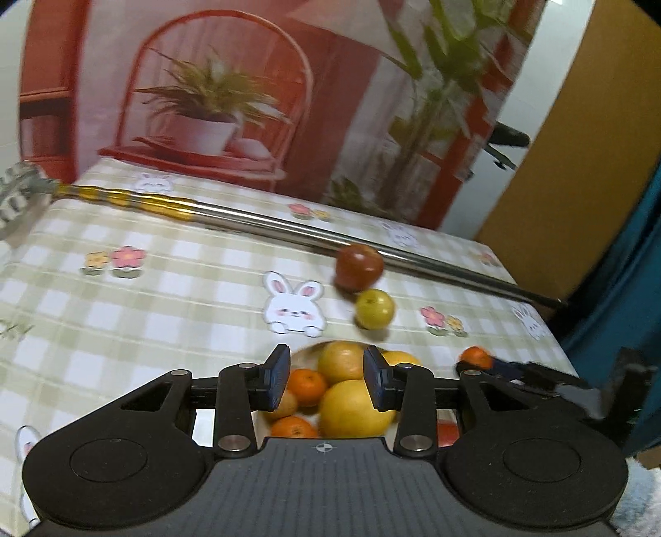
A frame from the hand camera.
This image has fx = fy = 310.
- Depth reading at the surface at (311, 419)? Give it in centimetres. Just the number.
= 25.1
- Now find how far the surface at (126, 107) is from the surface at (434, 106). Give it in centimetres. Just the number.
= 72.6
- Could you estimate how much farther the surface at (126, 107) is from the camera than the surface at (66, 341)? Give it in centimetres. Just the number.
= 28.6
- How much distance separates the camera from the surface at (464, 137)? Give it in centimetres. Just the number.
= 71.8
